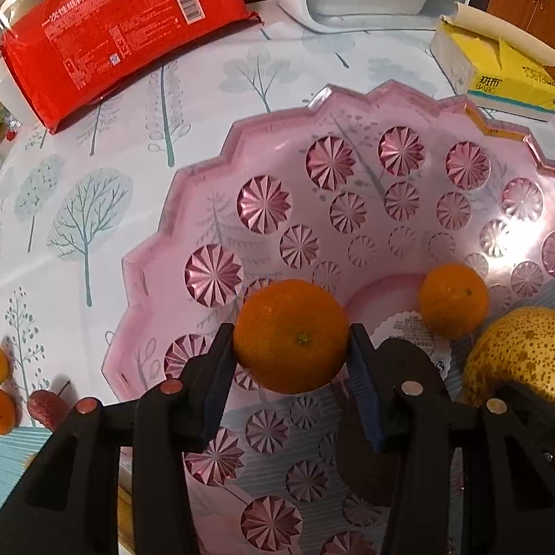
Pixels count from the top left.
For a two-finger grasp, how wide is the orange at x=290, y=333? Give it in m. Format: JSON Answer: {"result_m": 0.042}
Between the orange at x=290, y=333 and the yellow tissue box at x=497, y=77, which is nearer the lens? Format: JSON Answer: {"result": "orange"}
